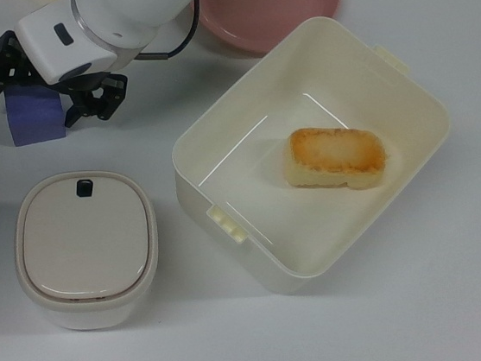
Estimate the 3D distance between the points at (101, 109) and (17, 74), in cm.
10.0
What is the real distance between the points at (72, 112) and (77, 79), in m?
0.128
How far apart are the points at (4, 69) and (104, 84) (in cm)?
10.7
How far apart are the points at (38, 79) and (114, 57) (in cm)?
12.7
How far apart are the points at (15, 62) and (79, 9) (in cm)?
16.0
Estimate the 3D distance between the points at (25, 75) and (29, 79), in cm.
0.7
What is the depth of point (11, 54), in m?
0.772
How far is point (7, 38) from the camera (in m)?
0.778
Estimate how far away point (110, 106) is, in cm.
83.8
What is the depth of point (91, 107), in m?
0.855
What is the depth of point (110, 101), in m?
0.829
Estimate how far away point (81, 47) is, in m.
0.685
